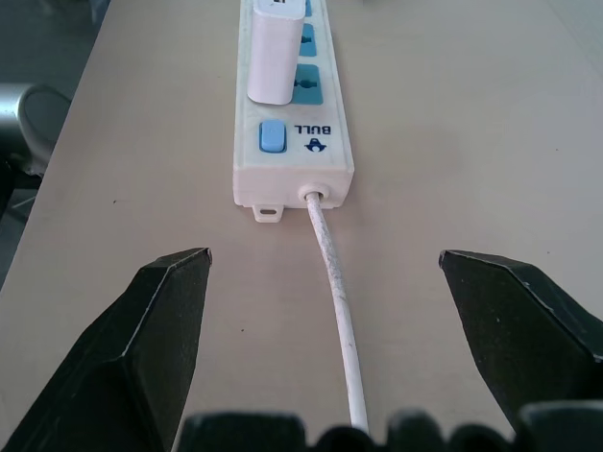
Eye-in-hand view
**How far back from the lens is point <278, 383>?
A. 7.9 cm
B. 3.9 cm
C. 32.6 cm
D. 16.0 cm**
D

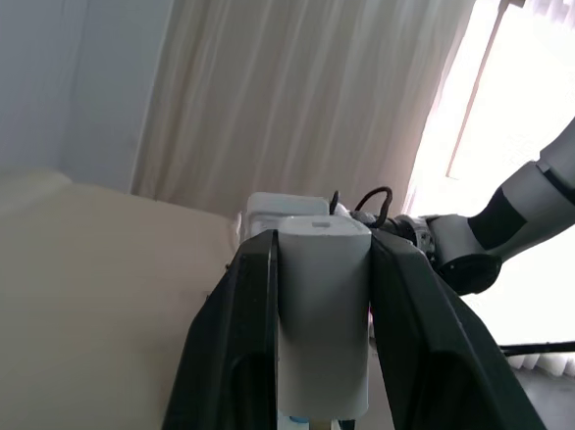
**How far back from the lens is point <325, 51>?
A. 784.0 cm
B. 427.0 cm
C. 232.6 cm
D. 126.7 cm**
D

